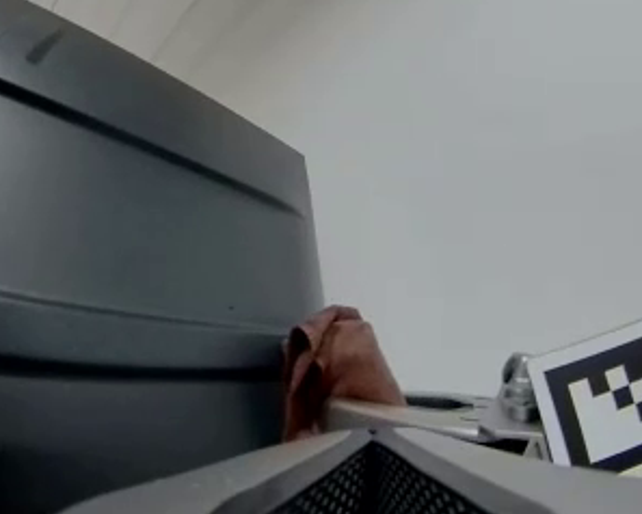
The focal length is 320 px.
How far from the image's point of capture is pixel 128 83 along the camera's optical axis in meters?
0.213

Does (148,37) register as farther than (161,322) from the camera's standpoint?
Yes

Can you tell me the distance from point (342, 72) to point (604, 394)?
2.504 feet

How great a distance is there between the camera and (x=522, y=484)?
5.7 cm

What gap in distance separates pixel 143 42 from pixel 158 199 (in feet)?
5.038

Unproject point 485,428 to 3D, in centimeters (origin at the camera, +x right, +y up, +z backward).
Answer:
(7.4, -7.8, -12.5)

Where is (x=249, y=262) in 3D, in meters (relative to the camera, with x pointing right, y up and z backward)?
(-0.051, -0.004, -0.233)

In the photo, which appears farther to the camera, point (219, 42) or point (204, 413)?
point (219, 42)

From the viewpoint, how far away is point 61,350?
0.132 meters

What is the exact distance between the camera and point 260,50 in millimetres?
981

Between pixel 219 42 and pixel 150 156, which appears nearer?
pixel 150 156

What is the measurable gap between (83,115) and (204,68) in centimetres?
137.6

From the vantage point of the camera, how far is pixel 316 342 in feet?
0.617

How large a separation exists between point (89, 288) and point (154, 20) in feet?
5.082

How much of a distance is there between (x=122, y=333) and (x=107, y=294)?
0.022m

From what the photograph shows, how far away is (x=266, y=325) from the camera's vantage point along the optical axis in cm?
22.0

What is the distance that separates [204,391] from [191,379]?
10 mm

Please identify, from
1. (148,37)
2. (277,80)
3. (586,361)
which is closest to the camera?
(586,361)

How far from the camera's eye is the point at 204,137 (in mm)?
251

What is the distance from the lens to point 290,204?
11.74 inches

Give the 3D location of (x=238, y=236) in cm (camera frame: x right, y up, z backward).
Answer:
(-6.0, 1.5, -23.4)

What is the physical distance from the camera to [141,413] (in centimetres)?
14.4

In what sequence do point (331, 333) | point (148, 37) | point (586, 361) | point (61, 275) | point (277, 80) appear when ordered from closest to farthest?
point (586, 361) → point (61, 275) → point (331, 333) → point (277, 80) → point (148, 37)
